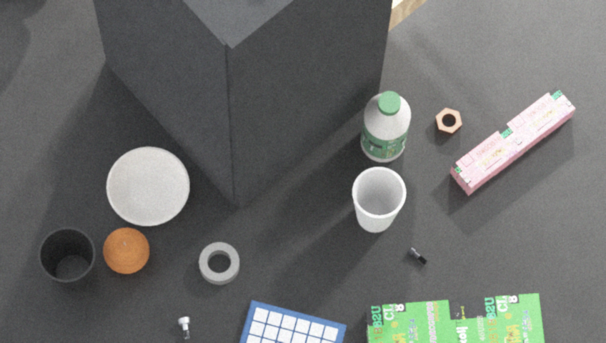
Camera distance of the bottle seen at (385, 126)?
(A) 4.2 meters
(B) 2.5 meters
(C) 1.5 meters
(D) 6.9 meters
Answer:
(B)
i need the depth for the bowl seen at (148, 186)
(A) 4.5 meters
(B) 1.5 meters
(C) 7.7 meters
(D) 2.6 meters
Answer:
(D)
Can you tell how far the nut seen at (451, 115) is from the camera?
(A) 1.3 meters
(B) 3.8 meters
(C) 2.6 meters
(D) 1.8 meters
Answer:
(C)
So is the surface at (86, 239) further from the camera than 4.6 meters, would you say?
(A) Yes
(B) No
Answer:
(B)
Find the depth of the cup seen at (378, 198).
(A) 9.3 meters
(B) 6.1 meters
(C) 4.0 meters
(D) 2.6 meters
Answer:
(D)
